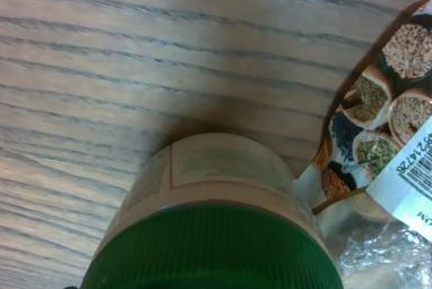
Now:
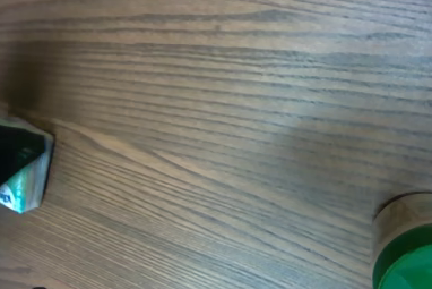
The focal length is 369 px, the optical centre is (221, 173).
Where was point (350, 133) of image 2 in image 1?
[44, 18]
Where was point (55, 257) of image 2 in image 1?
out of view
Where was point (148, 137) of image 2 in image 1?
out of view
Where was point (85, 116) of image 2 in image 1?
out of view
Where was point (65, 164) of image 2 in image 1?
out of view
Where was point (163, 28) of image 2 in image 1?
out of view
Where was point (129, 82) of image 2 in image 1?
out of view
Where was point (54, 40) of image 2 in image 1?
out of view
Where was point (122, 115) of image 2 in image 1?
out of view
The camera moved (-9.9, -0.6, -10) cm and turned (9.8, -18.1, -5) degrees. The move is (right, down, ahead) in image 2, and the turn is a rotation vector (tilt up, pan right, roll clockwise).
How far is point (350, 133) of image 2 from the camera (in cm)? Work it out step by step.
Match in image 1: (44, 18)
Lens distortion: small
With the camera's turn undone = (44, 18) rotated by (-9.8, 18.1, 5) degrees = (187, 90)
Disparity in x = 187 - 350 = -163 px
Pixels from centre = 187 - 221 = -34 px
Depth = (focal length · move right - pixels from centre · move ahead) / disparity = (369 · (-9.9) - (-34) · (-10)) / (-163) = (-3653.1 - 340) / (-163) = -3993.1 / (-163) = 24.5 cm
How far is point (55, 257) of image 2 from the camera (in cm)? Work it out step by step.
Match in image 1: out of view, so can't triangulate
Depth by eye ≈ 35.9 cm
